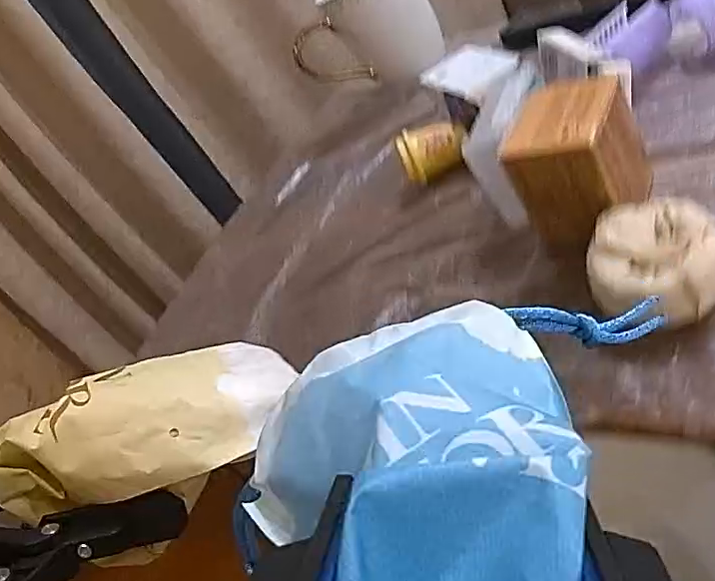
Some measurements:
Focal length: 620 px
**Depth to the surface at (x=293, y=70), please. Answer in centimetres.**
151.3

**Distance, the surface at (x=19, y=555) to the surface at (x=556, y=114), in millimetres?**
273

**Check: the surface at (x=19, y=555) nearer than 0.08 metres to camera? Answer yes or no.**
No

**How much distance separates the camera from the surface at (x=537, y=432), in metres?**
0.098

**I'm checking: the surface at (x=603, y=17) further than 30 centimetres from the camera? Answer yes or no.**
Yes

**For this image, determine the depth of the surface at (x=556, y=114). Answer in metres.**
0.254

